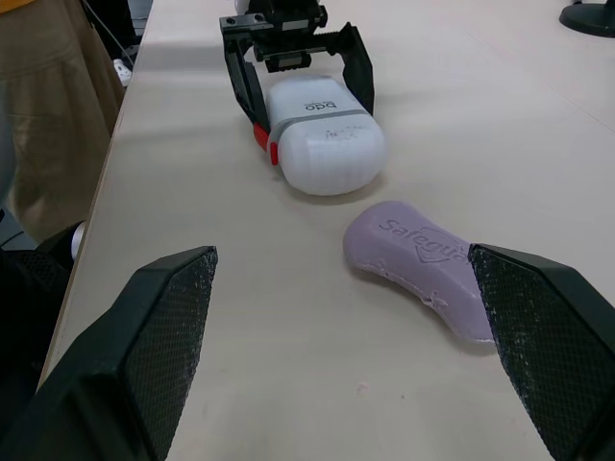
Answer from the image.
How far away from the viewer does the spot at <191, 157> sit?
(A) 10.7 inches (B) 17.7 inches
(A)
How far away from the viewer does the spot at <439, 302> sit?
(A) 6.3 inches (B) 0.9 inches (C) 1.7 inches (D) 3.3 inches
(A)
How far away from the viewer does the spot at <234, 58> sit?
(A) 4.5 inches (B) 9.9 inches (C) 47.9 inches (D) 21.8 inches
(B)
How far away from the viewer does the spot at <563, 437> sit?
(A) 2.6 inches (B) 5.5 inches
(A)
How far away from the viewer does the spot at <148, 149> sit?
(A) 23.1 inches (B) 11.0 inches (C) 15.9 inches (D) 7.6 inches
(B)
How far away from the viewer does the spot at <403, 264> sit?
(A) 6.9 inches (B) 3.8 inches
(A)
